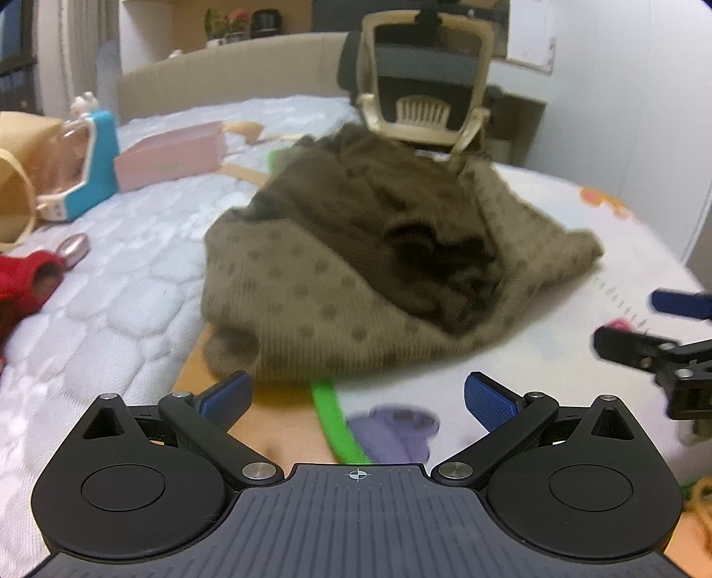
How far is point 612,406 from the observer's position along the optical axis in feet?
0.24

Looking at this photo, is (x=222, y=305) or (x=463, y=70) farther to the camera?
(x=463, y=70)

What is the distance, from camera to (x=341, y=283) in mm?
210

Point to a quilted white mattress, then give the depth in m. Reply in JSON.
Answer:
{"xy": [111, 285], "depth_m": 0.263}

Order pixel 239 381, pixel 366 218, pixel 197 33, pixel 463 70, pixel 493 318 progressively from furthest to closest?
pixel 197 33 → pixel 463 70 → pixel 366 218 → pixel 493 318 → pixel 239 381

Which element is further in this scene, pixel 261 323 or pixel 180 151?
pixel 180 151

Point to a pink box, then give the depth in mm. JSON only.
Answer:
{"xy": [169, 156], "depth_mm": 467}

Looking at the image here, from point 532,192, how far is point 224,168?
1.636ft

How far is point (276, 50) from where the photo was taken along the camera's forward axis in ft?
3.97

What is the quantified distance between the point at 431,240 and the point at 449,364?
0.270ft

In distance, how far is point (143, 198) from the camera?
43.6 centimetres

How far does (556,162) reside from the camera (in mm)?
1246

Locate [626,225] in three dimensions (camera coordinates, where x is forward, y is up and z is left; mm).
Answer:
(378, 107, -418)

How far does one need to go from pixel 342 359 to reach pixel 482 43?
1.19 metres

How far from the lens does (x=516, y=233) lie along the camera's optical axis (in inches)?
10.98

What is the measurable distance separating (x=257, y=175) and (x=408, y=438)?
43.5 cm

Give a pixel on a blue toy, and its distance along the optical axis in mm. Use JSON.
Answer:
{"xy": [85, 169], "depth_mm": 392}

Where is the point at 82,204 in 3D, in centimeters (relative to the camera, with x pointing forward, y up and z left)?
(40.2, 15.3, 46.8)

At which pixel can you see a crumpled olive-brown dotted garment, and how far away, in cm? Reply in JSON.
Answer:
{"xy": [312, 303], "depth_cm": 20.0}

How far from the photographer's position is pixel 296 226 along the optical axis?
24.7 centimetres

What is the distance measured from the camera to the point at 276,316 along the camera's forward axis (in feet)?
0.60
